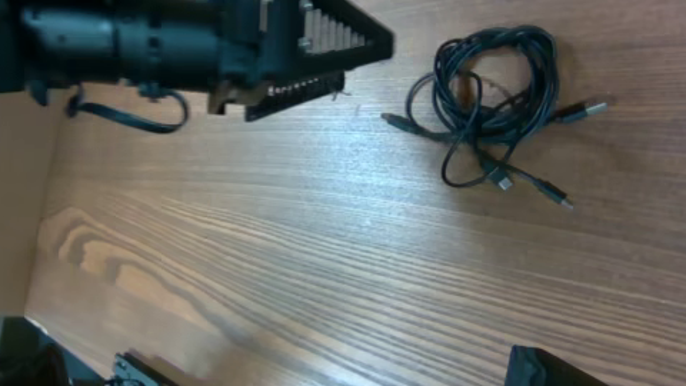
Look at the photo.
Could you estimate how far the point at column 670, row 107 is from the camera?
[A] 47.1 cm
[B] 23.6 cm
[C] 33.3 cm
Answer: C
depth from camera for the point at column 466, row 123
[A] 404.4 cm
[B] 85.8 cm
[C] 186.2 cm
[D] 39.5 cm
Answer: D
the depth at the point at column 127, row 76?
[A] 12.8 cm
[B] 9.1 cm
[C] 18.0 cm
[D] 25.2 cm
Answer: D
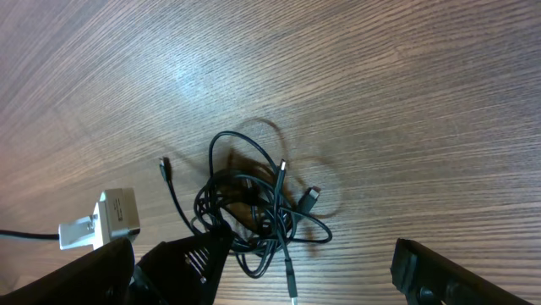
Could you estimate how far the point at column 276, row 196 is from the camera?
[A] 26.3 cm
[B] 106.6 cm
[C] 52.9 cm
[D] 13.1 cm
Answer: A
depth from camera for the point at column 112, row 56
[A] 90.1 cm
[B] 61.6 cm
[C] 28.7 cm
[D] 42.1 cm
Answer: C
the depth at the point at column 210, row 207?
[A] 16.4 cm
[B] 53.9 cm
[C] 29.8 cm
Answer: C
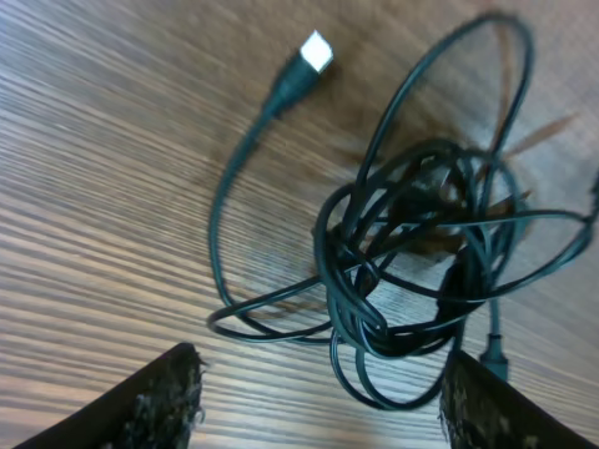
Could you estimate how far the point at column 366, row 167 is from the camera?
[A] 9.0 cm
[B] 29.7 cm
[C] 16.4 cm
Answer: C
depth from camera for the point at column 577, row 38
[A] 3.1 cm
[B] 15.3 cm
[C] 9.0 cm
[D] 5.3 cm
Answer: B
the depth at the point at column 488, row 237?
[A] 36.5 cm
[B] 25.4 cm
[C] 17.7 cm
[D] 12.4 cm
Answer: C
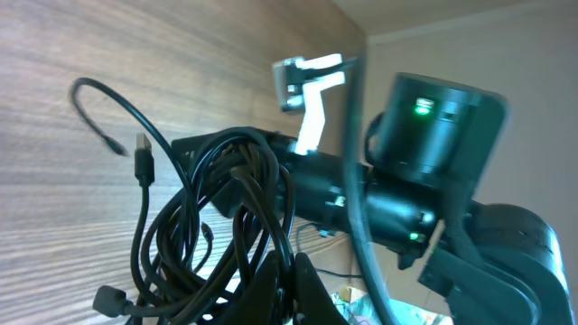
Could you estimate how far the point at column 516, row 312 is from the camera?
[A] 10.5 cm
[B] 15.2 cm
[C] 7.2 cm
[D] 22.1 cm
Answer: B
depth from camera for the point at column 396, row 300
[A] 83.5 cm
[B] 204.7 cm
[C] 130.7 cm
[D] 320.5 cm
Answer: A
the depth at the point at column 457, row 157?
[A] 25.9 cm
[B] 17.8 cm
Answer: B
